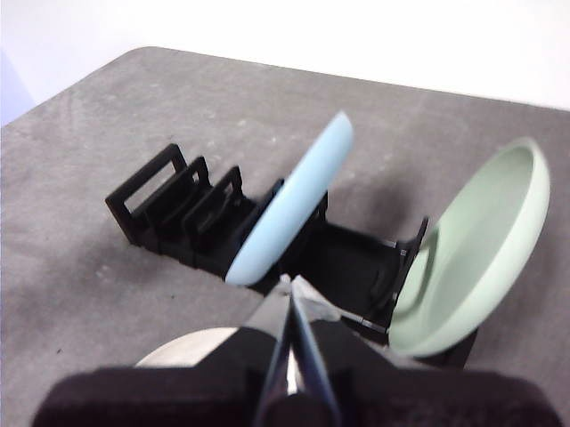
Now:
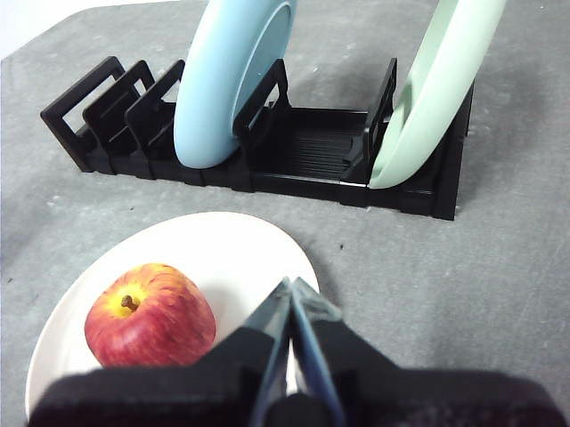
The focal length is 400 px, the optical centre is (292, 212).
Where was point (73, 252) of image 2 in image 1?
[117, 333]
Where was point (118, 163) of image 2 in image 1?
[166, 248]
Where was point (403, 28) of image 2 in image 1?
[439, 146]
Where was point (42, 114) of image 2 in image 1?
[106, 196]
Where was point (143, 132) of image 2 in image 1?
[194, 230]
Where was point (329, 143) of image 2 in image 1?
[357, 266]
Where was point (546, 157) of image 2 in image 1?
[549, 329]
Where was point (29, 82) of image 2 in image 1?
[86, 125]
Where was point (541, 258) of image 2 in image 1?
out of view
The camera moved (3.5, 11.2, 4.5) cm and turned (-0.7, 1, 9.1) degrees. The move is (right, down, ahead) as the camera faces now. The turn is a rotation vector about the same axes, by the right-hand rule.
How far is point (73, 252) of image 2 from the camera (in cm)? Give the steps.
Match in image 1: (117, 333)
Lens distortion: small
With the camera's turn undone = (117, 333) rotated by (0.7, -1, -9.1) degrees = (130, 355)
Shift in y = 355 - 252 = 103 px
Pixels from centre = 355 - 212 = 143 px
Depth = (focal length * move down - pixels from centre * move ahead) / shift = (400 * 11.2 - 143 * 4.5) / 103 = (4480 - 643.5) / 103 = 3836.5 / 103 = 37.2 cm
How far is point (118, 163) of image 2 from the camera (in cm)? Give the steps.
Match in image 1: (166, 248)
Lens distortion: small
With the camera's turn undone = (166, 248) rotated by (0.7, -1, -9.1) degrees = (165, 263)
Shift in y = 263 - 163 = 100 px
Pixels from centre = 263 - 212 = 51 px
Depth = (focal length * move down - pixels from centre * move ahead) / shift = (400 * 11.2 - 51 * 4.5) / 100 = (4480 - 229.5) / 100 = 4250.5 / 100 = 42.5 cm
